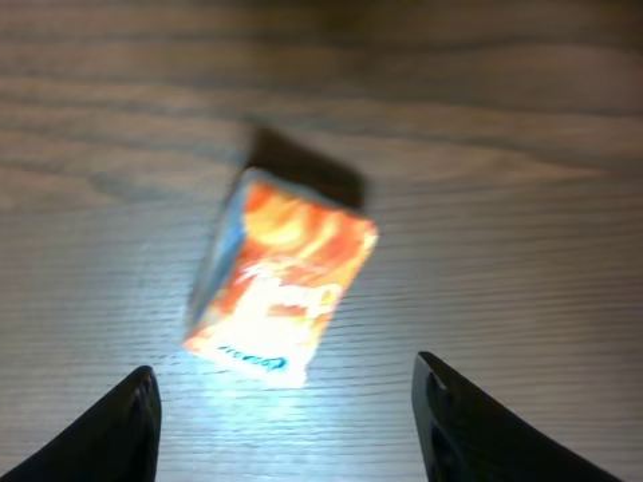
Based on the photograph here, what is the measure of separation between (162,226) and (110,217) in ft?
0.073

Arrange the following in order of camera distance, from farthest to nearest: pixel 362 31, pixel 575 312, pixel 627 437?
1. pixel 627 437
2. pixel 575 312
3. pixel 362 31

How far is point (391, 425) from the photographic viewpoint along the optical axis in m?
0.217

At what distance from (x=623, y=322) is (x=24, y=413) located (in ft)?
0.937

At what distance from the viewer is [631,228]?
201 millimetres

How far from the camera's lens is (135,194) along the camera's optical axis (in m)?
0.173

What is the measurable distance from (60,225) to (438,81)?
16.5 cm

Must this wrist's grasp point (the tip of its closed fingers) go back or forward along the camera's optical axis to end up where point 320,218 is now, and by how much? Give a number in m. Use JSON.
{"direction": "forward", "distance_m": 0.060}

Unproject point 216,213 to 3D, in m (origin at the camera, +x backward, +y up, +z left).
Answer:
(-0.179, 0.012, 0.044)

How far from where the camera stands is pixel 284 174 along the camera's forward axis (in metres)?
0.178

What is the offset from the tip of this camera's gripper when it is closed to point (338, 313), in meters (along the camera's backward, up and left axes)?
(-0.103, 0.002, -0.018)

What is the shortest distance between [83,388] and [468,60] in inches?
8.68

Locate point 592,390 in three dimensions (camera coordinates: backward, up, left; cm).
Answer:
(-22.3, -7.2, -13.0)

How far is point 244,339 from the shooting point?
0.157 meters

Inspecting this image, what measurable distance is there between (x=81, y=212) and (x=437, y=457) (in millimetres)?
160

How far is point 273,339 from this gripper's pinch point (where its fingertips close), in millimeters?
65

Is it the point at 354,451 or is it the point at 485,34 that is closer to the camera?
the point at 485,34

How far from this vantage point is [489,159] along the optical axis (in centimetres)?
18.6

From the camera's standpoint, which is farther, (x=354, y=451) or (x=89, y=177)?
(x=354, y=451)

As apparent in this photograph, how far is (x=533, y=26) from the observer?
173mm

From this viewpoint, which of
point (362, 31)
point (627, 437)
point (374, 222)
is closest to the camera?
point (362, 31)

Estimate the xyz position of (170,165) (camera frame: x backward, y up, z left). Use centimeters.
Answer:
(-17.1, 3.1, 6.1)

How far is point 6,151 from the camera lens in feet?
0.532

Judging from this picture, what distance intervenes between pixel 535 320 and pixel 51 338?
0.726 feet

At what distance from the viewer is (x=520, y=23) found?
172mm

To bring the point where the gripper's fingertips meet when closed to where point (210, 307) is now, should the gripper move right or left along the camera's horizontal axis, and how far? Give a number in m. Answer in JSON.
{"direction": "left", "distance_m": 0.030}
